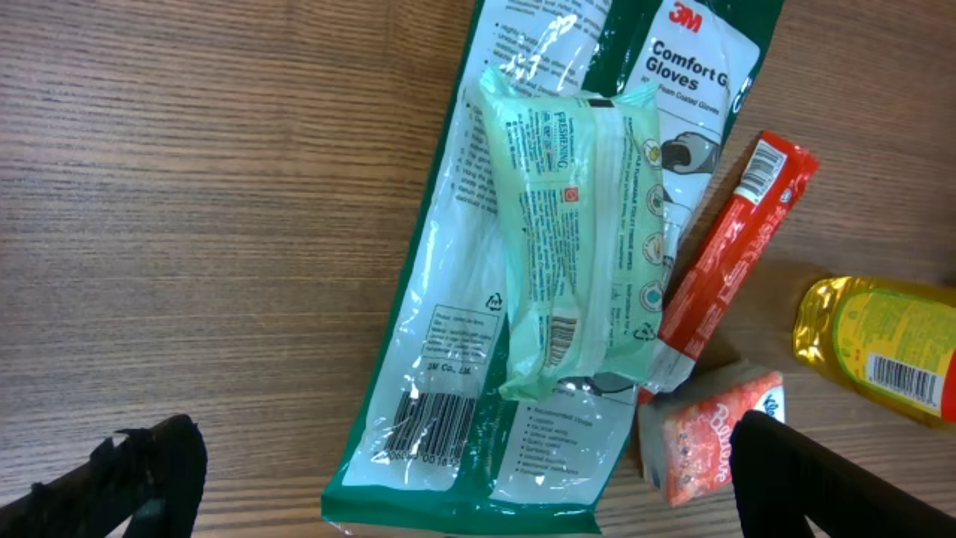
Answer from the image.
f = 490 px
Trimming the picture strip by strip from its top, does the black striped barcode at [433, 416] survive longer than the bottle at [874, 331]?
yes
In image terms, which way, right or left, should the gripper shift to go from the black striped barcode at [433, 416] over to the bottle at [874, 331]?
right
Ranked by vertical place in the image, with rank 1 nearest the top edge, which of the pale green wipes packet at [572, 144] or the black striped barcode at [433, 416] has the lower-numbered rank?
the pale green wipes packet
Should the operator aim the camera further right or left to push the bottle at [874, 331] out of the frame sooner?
left
